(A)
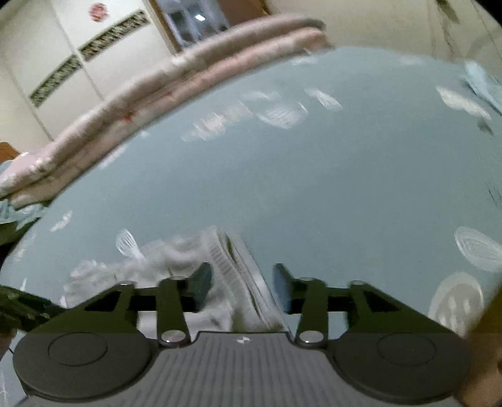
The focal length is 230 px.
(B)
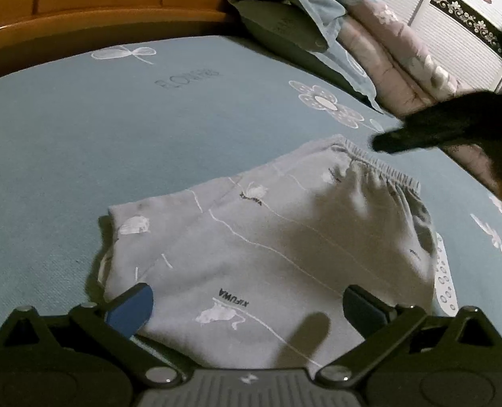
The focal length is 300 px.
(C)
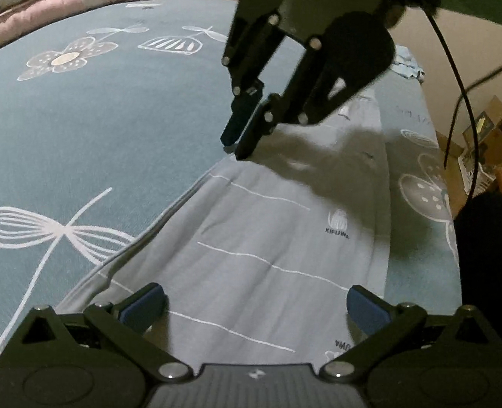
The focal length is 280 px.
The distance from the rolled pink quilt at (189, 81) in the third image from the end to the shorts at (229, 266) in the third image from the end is 0.804 m.
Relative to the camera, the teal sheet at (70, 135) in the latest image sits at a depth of 0.217 m.
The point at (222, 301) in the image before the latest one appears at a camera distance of 0.152 m.
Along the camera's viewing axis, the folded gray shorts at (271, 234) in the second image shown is 0.200 m out.
